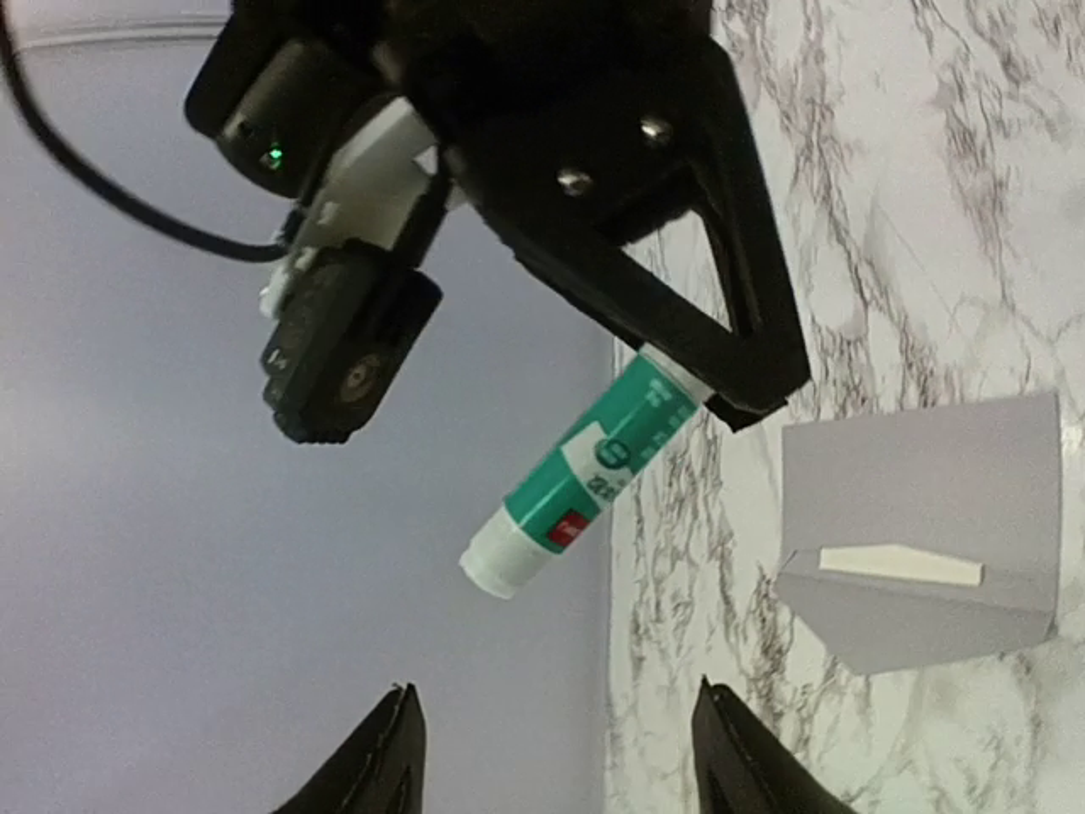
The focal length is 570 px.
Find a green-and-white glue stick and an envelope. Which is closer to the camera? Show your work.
Green-and-white glue stick: pixel (653, 397), depth ≈ 12.1 cm
Envelope: pixel (924, 512), depth ≈ 28.5 cm
Depths: 12.1 < 28.5
Closer: green-and-white glue stick
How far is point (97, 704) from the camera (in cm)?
49.3
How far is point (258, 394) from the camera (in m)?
0.600
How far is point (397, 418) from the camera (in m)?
0.653
